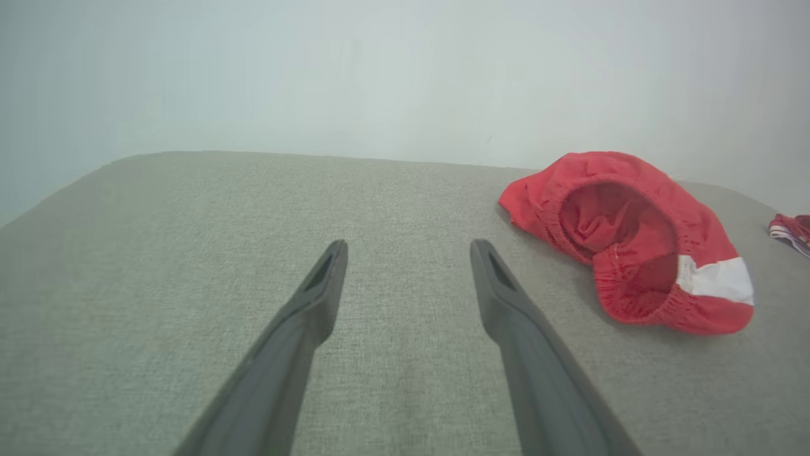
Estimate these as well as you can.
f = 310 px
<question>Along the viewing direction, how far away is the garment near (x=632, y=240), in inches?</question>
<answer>Depth: 8.6 in.</answer>
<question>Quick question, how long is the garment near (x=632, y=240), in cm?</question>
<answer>It's 17.9 cm long.</answer>
